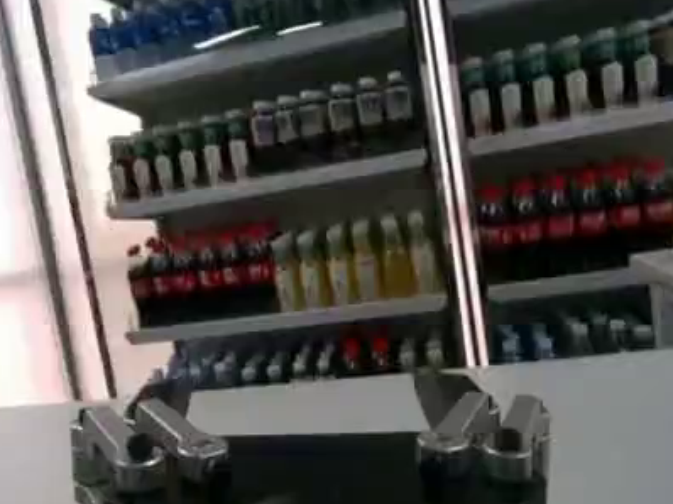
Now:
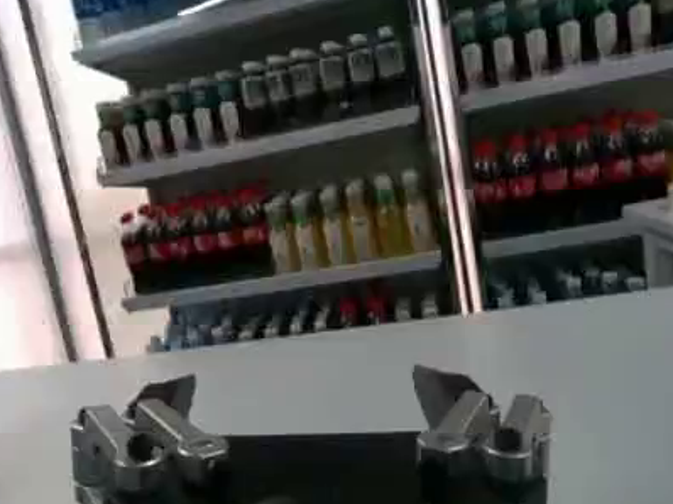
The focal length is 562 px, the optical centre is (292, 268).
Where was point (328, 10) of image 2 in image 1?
[339, 54]
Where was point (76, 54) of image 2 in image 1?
[92, 90]
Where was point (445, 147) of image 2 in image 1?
[452, 190]
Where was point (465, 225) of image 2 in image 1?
[471, 268]
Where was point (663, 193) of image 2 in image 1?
[671, 243]
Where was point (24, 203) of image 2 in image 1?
[34, 232]
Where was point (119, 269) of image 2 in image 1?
[124, 302]
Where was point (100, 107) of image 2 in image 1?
[112, 141]
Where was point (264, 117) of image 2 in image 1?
[273, 156]
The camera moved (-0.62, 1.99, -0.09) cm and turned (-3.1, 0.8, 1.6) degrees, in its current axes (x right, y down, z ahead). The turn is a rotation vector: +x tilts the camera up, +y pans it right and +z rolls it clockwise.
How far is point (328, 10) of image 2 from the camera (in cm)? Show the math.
In image 1: (339, 54)
Lens distortion: small
Corrected for the turn = (339, 54) rotated by (3.1, -0.8, -1.6) degrees = (326, 17)
Shift in y = 17 - 10 = 7 px, too small to triangulate
Estimated depth ≈ 148.9 cm
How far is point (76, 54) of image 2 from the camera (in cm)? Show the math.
In image 1: (92, 90)
Lens distortion: small
Corrected for the turn = (92, 90) rotated by (3.1, -0.8, -1.6) degrees = (74, 61)
Shift in y = 61 - 54 = 7 px, too small to triangulate
Estimated depth ≈ 157.3 cm
